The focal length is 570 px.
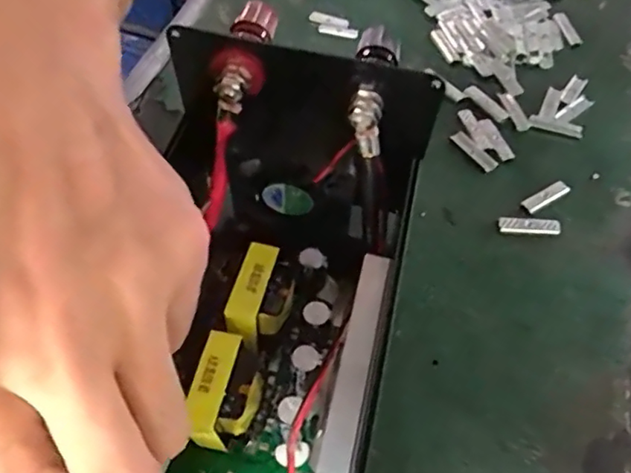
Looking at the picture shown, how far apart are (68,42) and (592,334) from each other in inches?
9.19

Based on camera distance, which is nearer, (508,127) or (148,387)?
(148,387)

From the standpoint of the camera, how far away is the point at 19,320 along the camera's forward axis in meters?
0.12

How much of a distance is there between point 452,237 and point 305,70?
121mm

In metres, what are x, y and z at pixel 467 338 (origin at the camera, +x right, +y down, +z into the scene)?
(0.067, 0.045, 0.247)

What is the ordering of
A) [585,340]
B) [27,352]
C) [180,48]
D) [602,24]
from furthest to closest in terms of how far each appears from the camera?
[602,24] > [585,340] > [180,48] > [27,352]

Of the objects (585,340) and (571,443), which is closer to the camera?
(571,443)

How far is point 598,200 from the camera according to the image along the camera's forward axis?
0.965 ft

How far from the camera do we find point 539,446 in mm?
222

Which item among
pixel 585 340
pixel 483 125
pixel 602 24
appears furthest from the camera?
pixel 602 24

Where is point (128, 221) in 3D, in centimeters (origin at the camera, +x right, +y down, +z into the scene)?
(-4.6, -0.4, 14.2)

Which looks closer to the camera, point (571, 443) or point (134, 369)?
point (134, 369)

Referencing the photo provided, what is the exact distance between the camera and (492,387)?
236 millimetres

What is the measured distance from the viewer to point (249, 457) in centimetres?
20.9

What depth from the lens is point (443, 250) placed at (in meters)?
0.27

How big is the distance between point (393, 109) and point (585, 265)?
14.1cm

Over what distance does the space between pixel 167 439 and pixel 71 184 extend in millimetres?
69

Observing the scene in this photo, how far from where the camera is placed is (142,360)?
0.468 feet

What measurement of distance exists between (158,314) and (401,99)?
10.7 cm

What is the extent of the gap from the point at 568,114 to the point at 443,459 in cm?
21.9

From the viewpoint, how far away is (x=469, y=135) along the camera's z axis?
313 mm

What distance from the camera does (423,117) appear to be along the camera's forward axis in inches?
7.69

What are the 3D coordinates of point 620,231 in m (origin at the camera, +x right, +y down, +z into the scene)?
(0.156, -0.002, 0.283)
